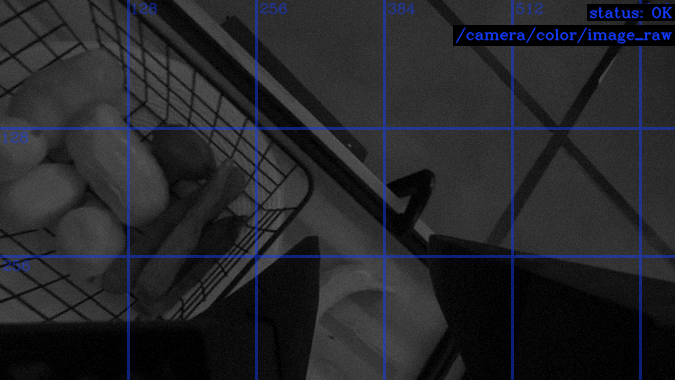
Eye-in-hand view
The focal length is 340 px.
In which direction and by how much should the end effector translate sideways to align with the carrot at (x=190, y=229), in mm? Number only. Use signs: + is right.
-159
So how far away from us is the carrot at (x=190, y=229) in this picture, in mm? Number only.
329
